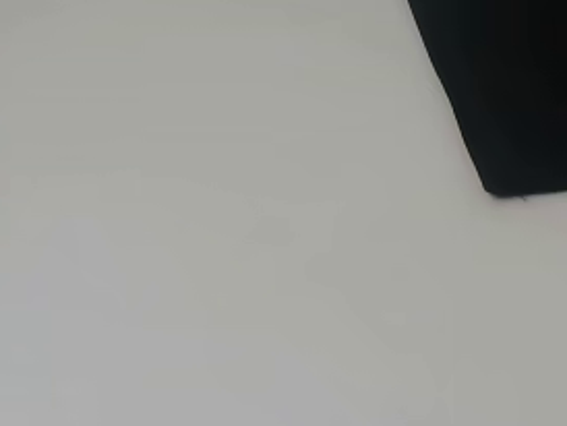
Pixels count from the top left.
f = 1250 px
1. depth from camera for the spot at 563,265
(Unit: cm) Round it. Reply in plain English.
That's 47 cm.
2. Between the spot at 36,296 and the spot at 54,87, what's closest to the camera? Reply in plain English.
The spot at 36,296 is in front.
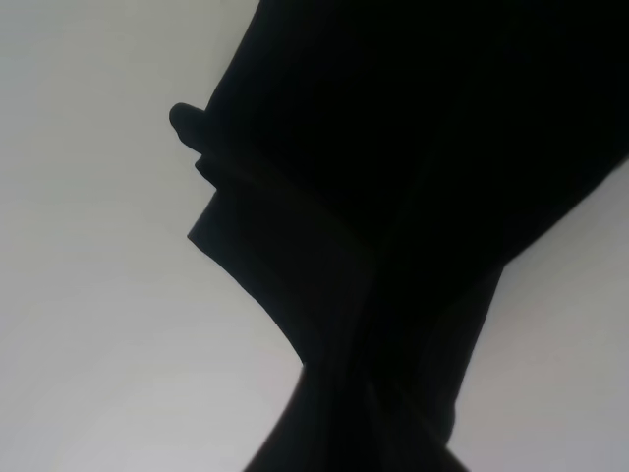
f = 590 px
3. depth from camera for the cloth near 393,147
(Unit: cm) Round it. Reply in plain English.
That's 28 cm.
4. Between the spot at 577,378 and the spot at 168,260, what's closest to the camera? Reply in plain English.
The spot at 577,378 is in front.
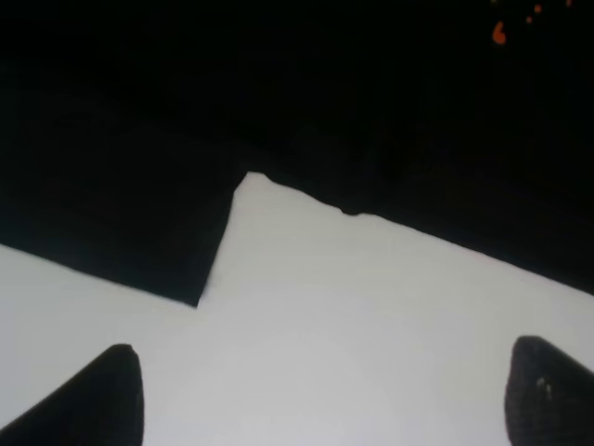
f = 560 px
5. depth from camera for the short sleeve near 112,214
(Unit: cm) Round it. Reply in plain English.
That's 30 cm.
